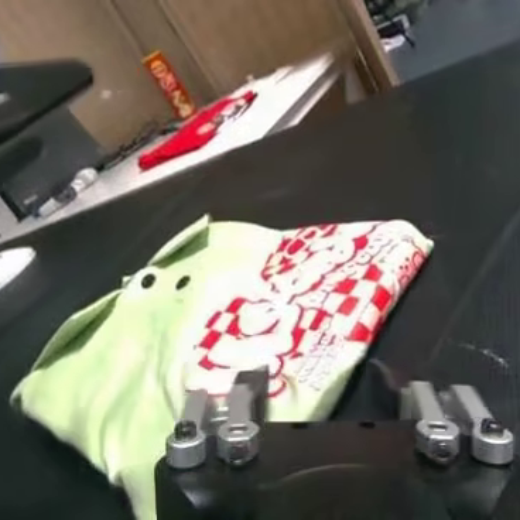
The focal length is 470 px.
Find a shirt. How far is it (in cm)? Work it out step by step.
Pixel: (143, 353)
Edge pixels: (83, 456), (387, 221)
Size in pixels = √((387 − 83)² + (456 − 221)²) = 384 px
Real size ≈ 23.8 cm
Depth = focal length × real size / size in pixels = 470 × 23.8 / 384 = 29.1 cm
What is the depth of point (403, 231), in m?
0.30
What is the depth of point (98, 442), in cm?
26.3
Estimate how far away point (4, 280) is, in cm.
92.5
